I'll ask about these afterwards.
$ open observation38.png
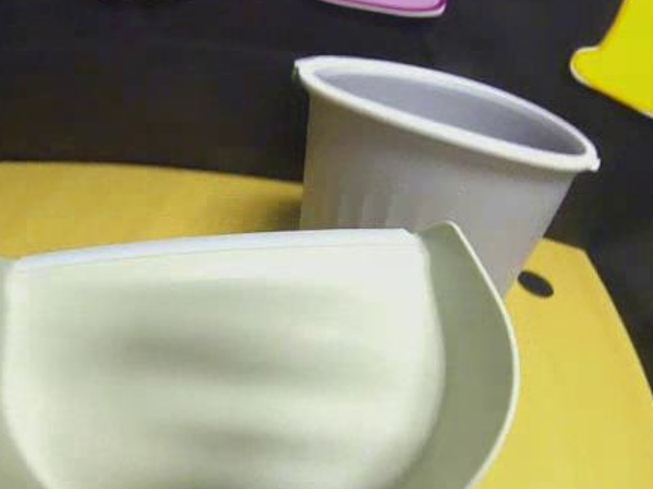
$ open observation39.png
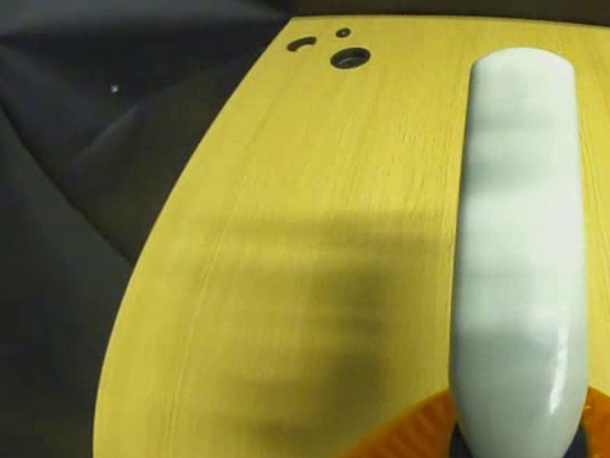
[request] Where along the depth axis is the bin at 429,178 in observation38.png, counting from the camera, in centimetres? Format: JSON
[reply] {"result_cm": 30}
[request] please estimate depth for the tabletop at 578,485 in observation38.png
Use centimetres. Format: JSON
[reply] {"result_cm": 32}
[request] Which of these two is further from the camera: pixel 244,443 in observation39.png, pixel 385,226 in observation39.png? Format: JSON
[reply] {"result": "pixel 385,226 in observation39.png"}
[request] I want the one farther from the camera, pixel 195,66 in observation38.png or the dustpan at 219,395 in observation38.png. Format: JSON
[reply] {"result": "pixel 195,66 in observation38.png"}
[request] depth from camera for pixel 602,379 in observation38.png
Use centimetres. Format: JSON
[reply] {"result_cm": 45}
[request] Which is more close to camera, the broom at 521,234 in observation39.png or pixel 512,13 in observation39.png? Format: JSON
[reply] {"result": "broom at 521,234 in observation39.png"}
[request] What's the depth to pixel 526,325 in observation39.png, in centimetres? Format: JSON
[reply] {"result_cm": 10}
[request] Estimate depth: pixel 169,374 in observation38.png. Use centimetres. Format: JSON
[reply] {"result_cm": 15}
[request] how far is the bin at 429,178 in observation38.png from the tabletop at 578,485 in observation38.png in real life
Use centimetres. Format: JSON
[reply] {"result_cm": 31}
